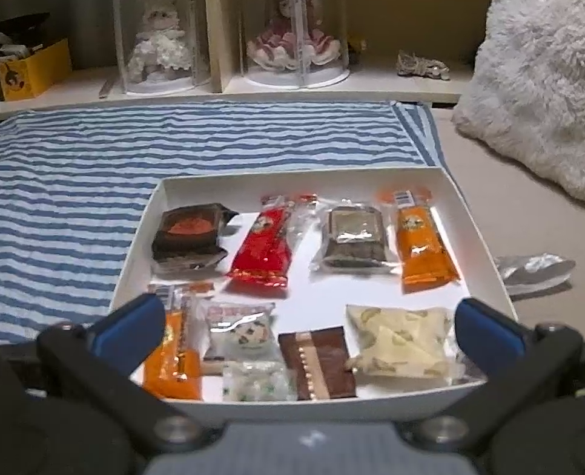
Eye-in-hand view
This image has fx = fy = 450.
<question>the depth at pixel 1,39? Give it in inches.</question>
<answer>31.0 inches</answer>
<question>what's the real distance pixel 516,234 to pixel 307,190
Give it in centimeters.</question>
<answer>24.9 centimeters</answer>
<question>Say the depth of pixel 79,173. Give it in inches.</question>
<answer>22.2 inches</answer>
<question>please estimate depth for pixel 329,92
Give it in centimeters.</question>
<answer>72.2 centimeters</answer>
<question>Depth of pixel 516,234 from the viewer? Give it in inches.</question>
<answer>18.9 inches</answer>
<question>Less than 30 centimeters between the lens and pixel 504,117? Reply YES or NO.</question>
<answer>NO</answer>
